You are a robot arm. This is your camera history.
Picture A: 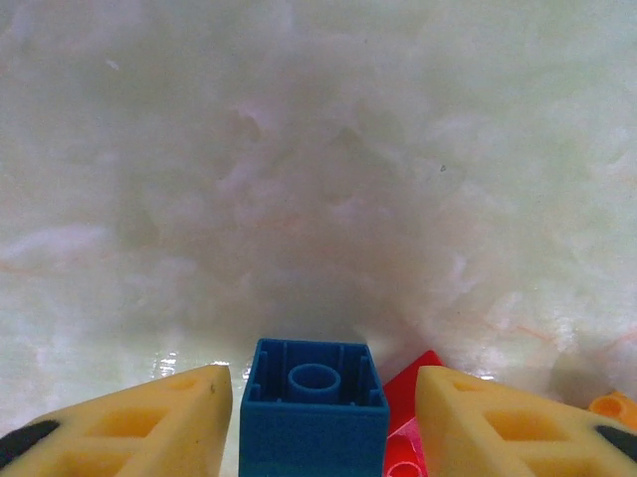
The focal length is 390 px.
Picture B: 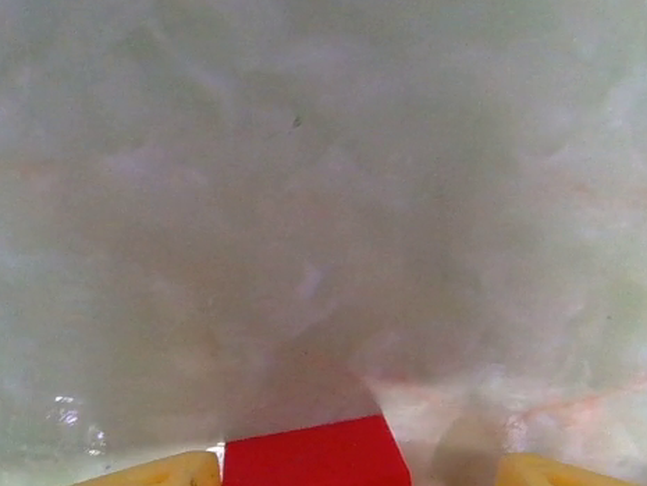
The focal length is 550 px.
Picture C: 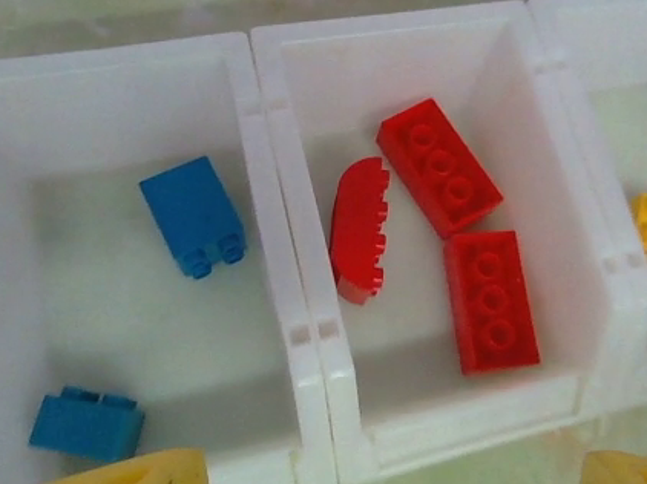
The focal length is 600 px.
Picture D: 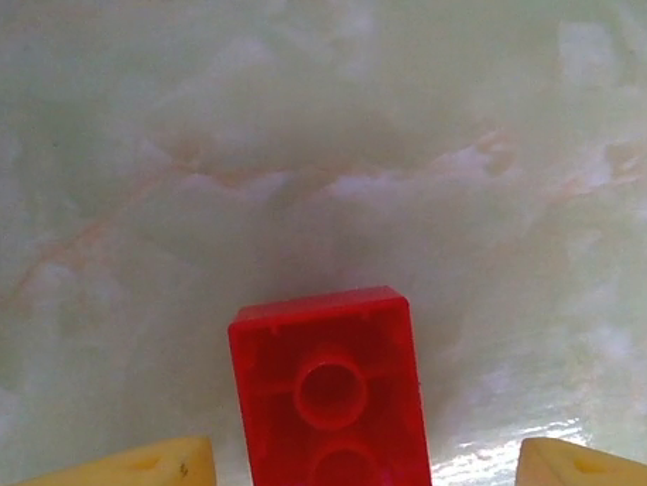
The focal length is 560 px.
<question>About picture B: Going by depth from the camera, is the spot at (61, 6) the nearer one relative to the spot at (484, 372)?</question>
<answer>Yes.</answer>
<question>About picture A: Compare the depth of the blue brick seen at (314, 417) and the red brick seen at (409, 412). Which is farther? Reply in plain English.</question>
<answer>The red brick, I'd say.</answer>
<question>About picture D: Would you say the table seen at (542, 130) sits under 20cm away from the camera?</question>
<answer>Yes.</answer>
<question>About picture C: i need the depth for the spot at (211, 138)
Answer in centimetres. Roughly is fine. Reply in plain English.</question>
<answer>Its depth is about 29cm.</answer>
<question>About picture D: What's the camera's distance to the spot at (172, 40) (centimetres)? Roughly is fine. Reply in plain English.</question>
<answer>I'd say 12cm.</answer>
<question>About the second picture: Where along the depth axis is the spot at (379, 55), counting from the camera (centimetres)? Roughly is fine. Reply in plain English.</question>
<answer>Maybe 9cm.</answer>
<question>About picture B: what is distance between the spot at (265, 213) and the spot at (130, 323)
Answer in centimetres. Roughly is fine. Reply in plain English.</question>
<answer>3cm</answer>
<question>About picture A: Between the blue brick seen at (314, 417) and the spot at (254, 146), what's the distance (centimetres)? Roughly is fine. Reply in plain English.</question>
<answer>approx 7cm</answer>
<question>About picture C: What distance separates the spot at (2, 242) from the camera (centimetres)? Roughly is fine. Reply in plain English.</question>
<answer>About 25cm.</answer>
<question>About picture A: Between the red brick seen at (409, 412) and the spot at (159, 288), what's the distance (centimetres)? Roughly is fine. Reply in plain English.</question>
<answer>They're about 8cm apart.</answer>
